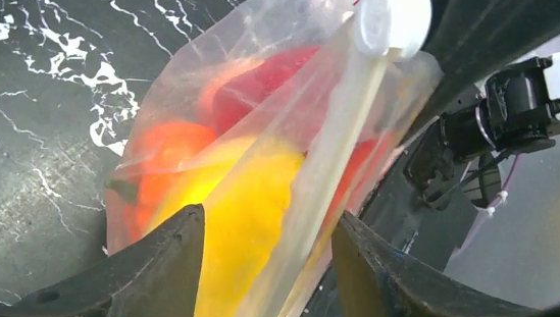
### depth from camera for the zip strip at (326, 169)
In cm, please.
~11.6 centimetres

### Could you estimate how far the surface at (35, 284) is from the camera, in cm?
~30.5 centimetres

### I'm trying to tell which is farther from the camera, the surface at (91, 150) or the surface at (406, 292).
the surface at (91, 150)

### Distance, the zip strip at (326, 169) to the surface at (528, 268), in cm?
~57.0 centimetres

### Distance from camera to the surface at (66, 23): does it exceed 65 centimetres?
no

